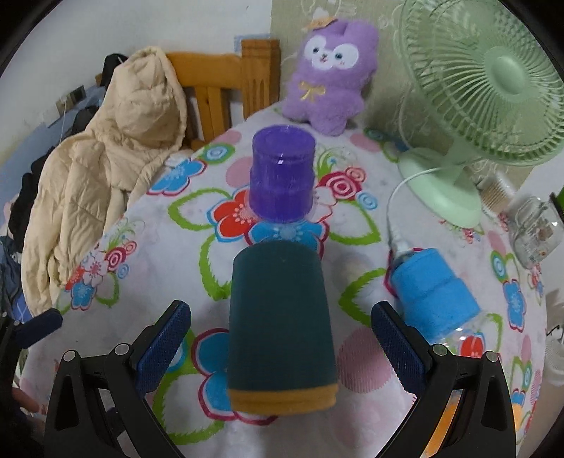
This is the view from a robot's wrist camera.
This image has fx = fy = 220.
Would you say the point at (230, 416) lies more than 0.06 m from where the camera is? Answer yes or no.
yes
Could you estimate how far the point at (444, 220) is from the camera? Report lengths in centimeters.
23.7 cm from the camera.
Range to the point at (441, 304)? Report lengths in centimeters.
Approximately 11.4 cm.
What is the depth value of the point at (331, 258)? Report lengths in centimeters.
Depth: 19.7 cm.
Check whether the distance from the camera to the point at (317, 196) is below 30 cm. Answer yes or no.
yes
